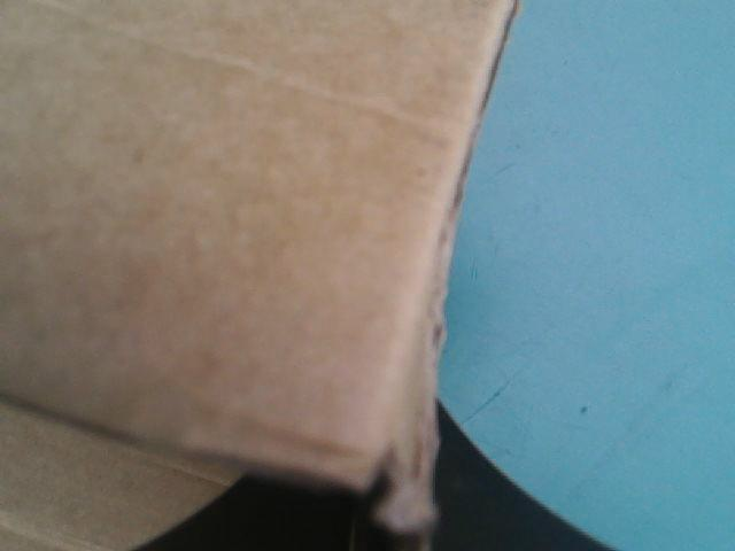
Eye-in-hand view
Pixel 663,361 has a depth from the camera of 9.4 inches.
The camera is separated from pixel 554,327 by 9.5 inches.
Pixel 666,45 has a depth from the camera of 9.2 inches.
The z-distance from the camera to pixel 639,413 is 9.4 inches.
The z-distance from the camera to pixel 507,279 is 9.5 inches.
